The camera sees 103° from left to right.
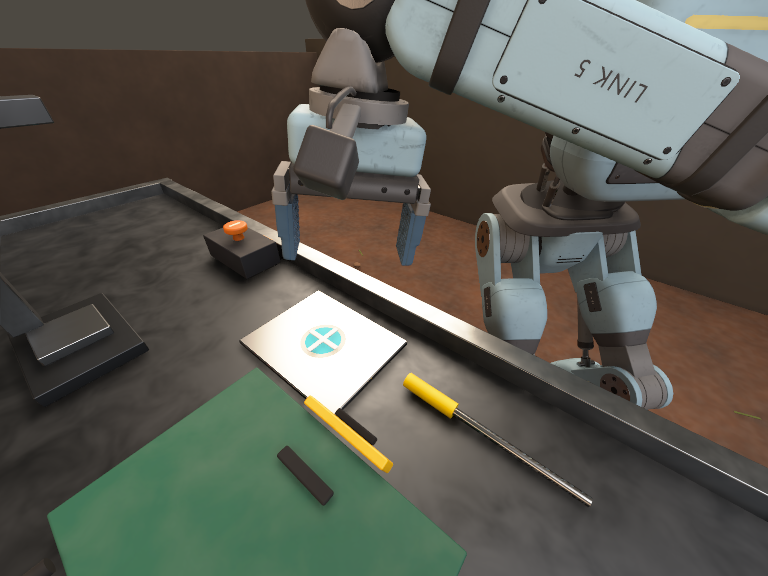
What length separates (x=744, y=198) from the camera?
0.187 m

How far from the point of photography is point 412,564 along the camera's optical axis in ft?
0.697

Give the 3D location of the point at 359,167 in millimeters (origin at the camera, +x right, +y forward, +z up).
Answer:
(-18, 219, 86)

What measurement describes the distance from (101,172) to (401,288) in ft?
7.027

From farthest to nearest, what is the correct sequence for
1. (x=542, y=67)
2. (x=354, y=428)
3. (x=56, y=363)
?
(x=56, y=363) > (x=354, y=428) > (x=542, y=67)

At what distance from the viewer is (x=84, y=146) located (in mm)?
1932

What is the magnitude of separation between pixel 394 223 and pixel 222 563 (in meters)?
2.637

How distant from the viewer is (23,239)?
27.98 inches

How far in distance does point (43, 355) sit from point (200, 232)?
0.415 m

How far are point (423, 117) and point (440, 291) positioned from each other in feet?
5.107

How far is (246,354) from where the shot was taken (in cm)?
45.0

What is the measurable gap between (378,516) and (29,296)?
722 mm

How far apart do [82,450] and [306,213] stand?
270.9 cm

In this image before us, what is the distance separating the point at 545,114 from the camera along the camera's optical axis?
0.179 m

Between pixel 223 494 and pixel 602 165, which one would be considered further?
pixel 602 165

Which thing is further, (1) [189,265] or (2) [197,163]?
(2) [197,163]

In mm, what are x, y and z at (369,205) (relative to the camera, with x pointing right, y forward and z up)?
(-144, 3041, 820)

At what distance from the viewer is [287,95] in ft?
9.293

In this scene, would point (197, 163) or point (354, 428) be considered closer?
point (354, 428)

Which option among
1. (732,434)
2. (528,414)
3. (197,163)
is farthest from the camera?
(197,163)

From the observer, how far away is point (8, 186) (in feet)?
5.758

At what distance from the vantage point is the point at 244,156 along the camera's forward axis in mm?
2739

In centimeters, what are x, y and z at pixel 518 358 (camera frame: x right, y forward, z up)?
(17.9, 40.8, -9.4)
